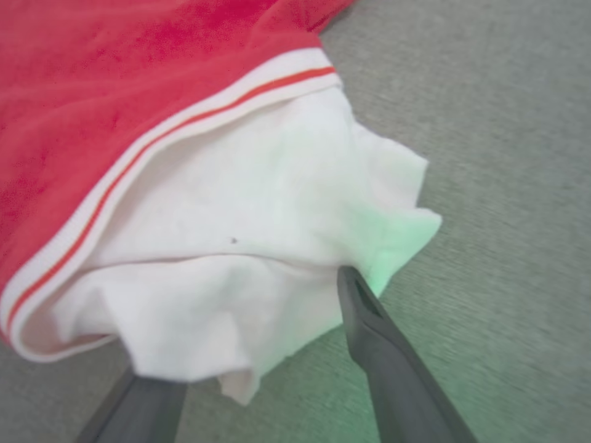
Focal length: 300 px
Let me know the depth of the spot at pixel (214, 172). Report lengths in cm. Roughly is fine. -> Close to 11 cm.
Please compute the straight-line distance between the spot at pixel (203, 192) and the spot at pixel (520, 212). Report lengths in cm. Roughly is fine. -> Roughly 12 cm in a straight line.
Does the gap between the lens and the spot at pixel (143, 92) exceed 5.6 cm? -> Yes.
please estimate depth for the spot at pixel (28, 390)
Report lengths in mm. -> It's about 105 mm away.
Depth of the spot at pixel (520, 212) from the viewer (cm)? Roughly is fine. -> Depth: 12 cm.
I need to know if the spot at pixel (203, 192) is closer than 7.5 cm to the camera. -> No.
